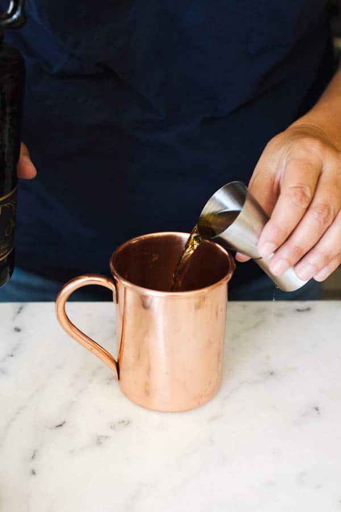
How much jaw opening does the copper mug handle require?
approx. 4.2 cm
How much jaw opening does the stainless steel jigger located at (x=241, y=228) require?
approx. 3.6 cm
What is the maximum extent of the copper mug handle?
approx. 7.6 cm
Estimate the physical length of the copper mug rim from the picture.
approx. 8.4 cm
